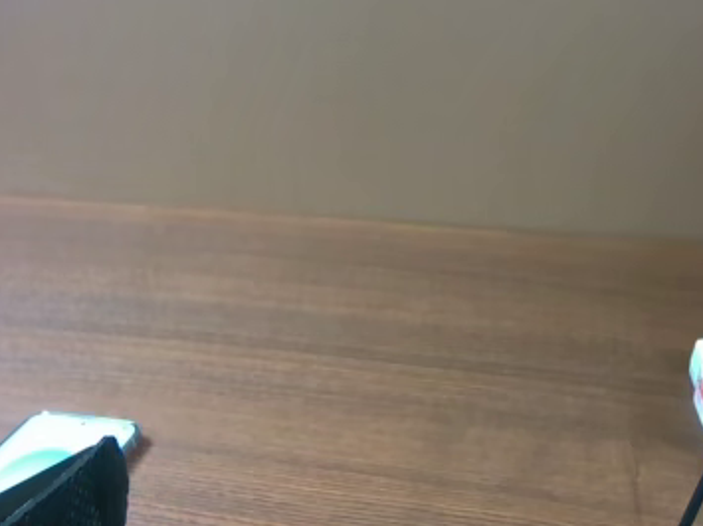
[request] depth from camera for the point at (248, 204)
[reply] Looks like 688 mm.
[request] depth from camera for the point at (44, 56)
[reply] Looks like 666 mm.
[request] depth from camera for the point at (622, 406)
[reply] Looks like 379 mm.
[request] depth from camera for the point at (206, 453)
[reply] Looks like 367 mm.
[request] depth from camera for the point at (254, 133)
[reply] Looks like 650 mm.
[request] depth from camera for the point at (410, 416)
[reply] Looks like 384 mm.
